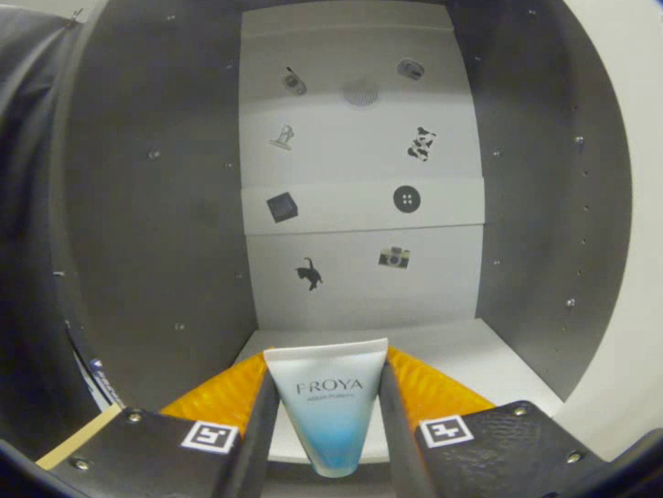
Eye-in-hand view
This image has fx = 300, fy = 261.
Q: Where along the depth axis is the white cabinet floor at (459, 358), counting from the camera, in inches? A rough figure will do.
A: About 13 inches
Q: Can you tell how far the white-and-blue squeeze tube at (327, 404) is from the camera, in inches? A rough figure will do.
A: About 5 inches
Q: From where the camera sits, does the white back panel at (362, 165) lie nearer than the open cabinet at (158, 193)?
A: No
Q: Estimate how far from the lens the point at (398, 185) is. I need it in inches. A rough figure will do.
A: About 15 inches
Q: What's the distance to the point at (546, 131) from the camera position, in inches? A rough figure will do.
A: About 8 inches
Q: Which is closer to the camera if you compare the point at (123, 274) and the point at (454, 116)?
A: The point at (123, 274)
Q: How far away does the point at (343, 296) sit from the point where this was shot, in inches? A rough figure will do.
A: About 17 inches
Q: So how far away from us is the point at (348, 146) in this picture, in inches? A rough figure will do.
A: About 15 inches
